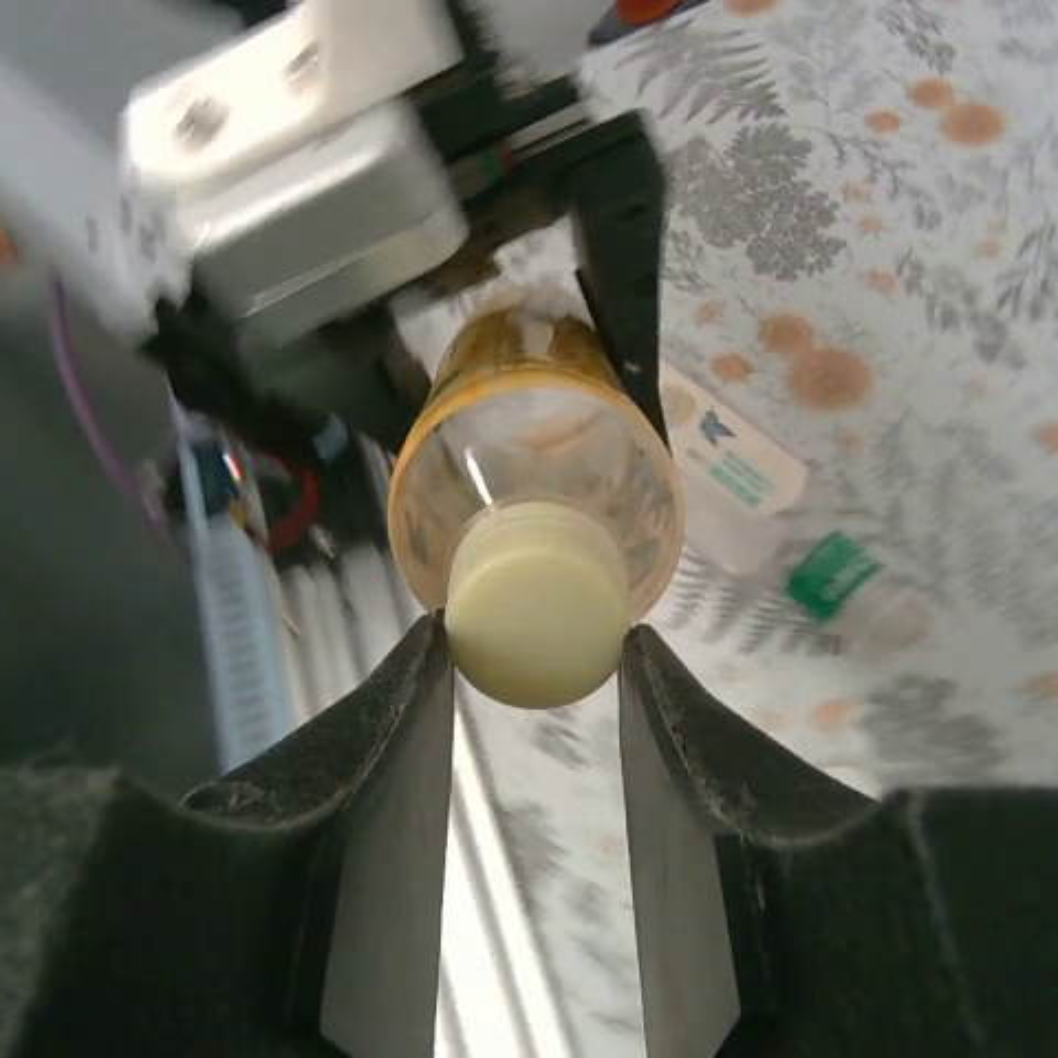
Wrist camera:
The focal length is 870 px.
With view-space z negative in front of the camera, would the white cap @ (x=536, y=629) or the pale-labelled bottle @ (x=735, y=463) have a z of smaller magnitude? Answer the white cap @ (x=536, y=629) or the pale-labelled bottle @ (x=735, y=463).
the white cap

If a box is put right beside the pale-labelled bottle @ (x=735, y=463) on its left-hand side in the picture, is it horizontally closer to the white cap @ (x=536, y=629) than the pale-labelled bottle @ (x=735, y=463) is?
yes

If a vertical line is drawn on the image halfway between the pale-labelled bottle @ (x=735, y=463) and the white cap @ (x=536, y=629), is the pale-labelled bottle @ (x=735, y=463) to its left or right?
right

